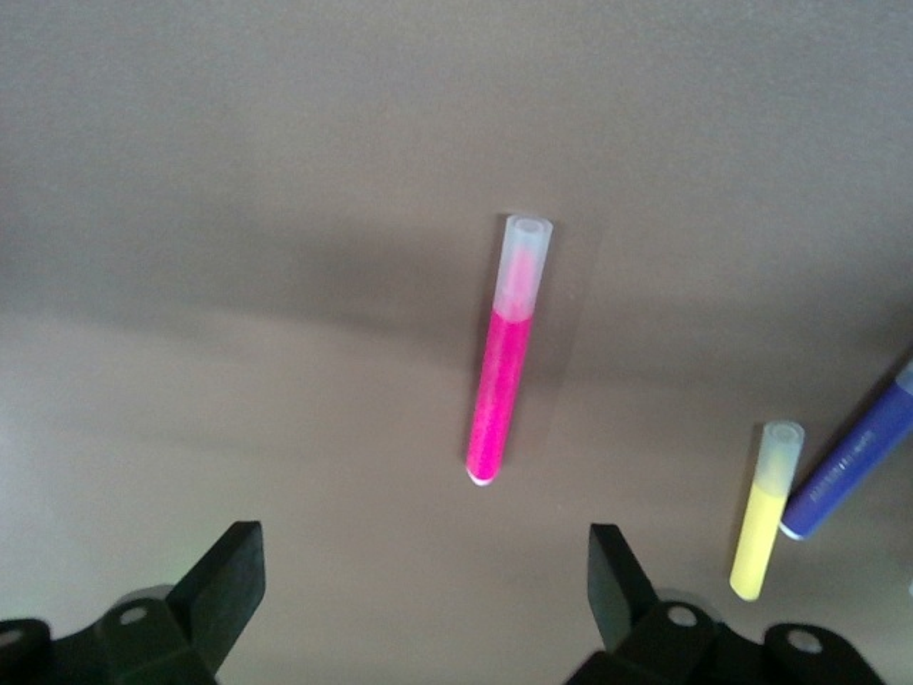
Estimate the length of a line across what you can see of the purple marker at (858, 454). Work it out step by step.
Actual size ≈ 1.7 cm
Edges: (842, 440), (873, 467)
Size in the image = √((873 − 842)² + (467 − 440)²) = 41 px
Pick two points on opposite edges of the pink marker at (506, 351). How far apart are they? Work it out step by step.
Actual size ≈ 1.6 cm
Edges: (483, 346), (524, 355)
Size in the image = √((524 − 483)² + (355 − 346)²) = 42 px
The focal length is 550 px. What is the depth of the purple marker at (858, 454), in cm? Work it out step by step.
Depth = focal length × actual size / size in the image = 550 × 1.7 / 41 = 22.8 cm
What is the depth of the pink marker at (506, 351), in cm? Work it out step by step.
Depth = focal length × actual size / size in the image = 550 × 1.6 / 42 = 21.0 cm
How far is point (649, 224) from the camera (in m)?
0.186
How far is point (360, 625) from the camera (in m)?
0.389
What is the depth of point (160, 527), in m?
0.330
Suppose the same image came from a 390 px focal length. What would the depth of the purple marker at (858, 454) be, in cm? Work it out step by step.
Depth = focal length × actual size / size in the image = 390 × 1.7 / 41 = 16.2 cm
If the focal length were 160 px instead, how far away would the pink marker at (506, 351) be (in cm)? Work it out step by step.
Depth = focal length × actual size / size in the image = 160 × 1.6 / 42 = 6.1 cm
